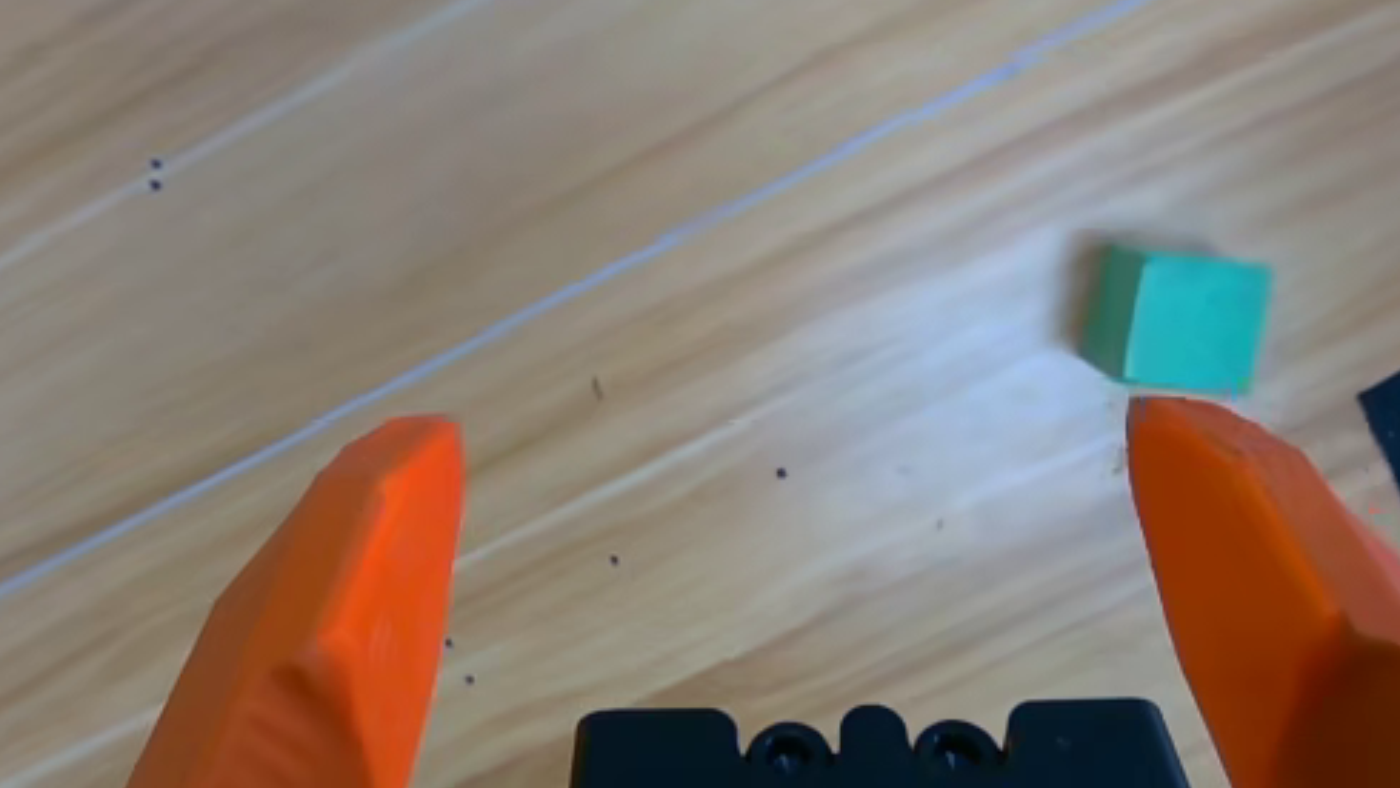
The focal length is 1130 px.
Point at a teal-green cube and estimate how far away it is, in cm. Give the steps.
Location: (1175, 321)
Edge pixels: (1091, 309), (1260, 331)
Apparent size = sqrt((1260 - 1091)^2 + (331 - 309)^2) = 170 px
Physical size: about 5.2 cm
Distance = focal length * physical size / apparent size = 1130 * 5.2 / 170 = 34.6 cm
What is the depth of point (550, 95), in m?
0.372
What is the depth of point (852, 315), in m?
0.383
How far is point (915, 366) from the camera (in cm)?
38.6
